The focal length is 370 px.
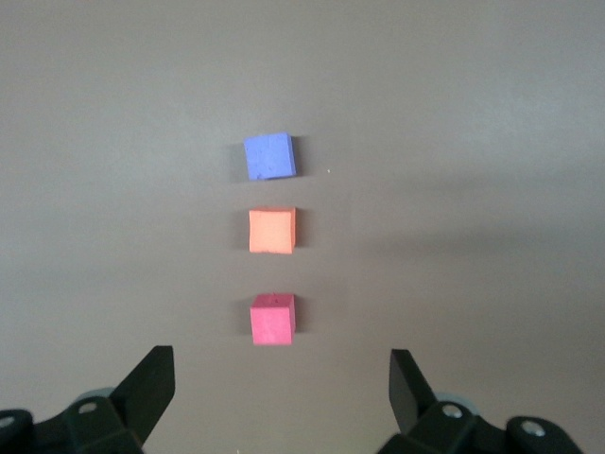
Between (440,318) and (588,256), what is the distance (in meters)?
0.240

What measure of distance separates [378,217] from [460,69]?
0.790 feet

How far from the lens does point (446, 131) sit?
0.537m

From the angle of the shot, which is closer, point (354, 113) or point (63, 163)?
point (354, 113)

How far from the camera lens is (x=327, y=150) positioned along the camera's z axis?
555 millimetres

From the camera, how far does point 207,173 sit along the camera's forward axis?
57.3cm

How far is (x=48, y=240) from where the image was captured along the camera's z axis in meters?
0.612

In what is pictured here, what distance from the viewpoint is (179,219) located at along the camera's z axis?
0.590 metres

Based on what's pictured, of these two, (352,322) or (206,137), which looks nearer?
(206,137)

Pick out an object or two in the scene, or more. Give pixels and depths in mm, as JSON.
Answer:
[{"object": "orange block", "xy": [272, 232], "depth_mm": 528}, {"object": "purple-blue cube", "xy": [269, 156], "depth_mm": 504}, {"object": "pinkish-red cube", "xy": [272, 320], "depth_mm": 549}]

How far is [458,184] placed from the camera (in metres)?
0.550

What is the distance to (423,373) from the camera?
61.0 cm

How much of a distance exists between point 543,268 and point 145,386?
0.612 meters

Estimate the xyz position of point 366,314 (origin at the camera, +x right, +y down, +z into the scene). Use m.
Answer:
(0.099, 0.136, 0.598)

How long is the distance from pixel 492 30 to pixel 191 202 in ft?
1.665

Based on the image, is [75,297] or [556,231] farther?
[75,297]

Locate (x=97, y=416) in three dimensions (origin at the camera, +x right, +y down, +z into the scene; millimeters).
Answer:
(-57, 51, 99)

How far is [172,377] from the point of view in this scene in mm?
154
